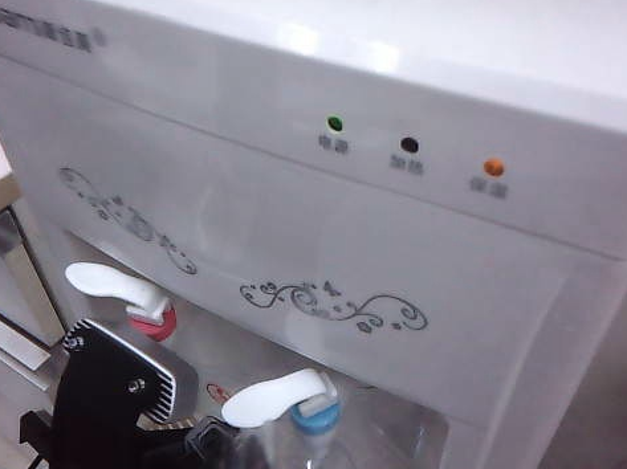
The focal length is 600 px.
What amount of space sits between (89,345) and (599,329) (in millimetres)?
221

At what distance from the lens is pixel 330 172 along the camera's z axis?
19.4 cm

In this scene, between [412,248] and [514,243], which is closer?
[514,243]

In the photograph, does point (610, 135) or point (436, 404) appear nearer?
point (610, 135)

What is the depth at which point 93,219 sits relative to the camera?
30.1cm

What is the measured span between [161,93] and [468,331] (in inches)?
5.38

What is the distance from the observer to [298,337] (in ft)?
0.87

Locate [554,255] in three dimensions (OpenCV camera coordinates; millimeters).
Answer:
(68, 6, 174)

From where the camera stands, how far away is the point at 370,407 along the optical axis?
1.063 feet

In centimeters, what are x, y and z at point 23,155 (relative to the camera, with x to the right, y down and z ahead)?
(-14.9, -4.0, 30.4)

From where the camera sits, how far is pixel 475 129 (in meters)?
0.16

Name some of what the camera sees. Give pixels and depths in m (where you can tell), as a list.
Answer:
- red-collared tap (143, 321): 0.329 m
- cold water outlet (318, 417)

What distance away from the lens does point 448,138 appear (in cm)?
16.6

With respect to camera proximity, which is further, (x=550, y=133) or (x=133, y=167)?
(x=133, y=167)

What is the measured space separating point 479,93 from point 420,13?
0.04 m

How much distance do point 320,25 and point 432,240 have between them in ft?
0.24

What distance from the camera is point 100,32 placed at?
210 millimetres

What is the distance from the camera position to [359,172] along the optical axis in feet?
0.62
